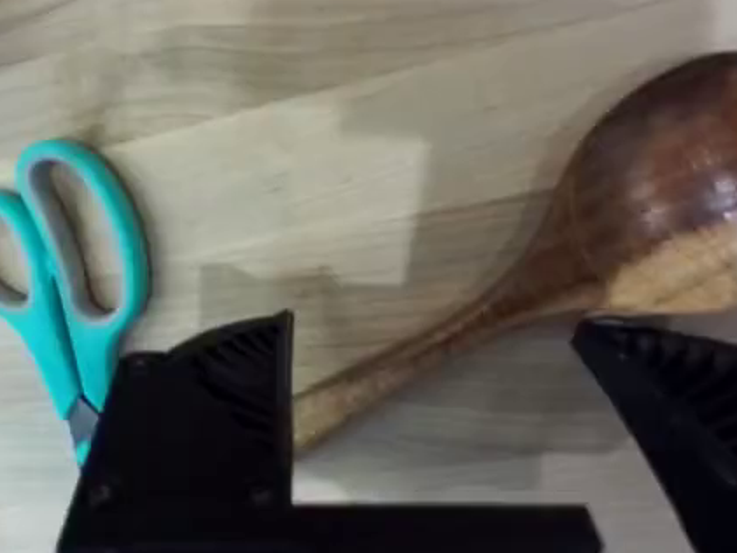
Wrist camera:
From where the picture was taken, the spot at pixel (84, 426) is about 23.8 centimetres away.
Of the spot at pixel (547, 74) and the spot at pixel (109, 272), nearest the camera position is the spot at pixel (547, 74).
The 3D distance between the spot at pixel (109, 272) and the spot at pixel (70, 254) comes to 1.5 centimetres.
The distance between the lens and the spot at pixel (652, 224) is 19.3 centimetres.
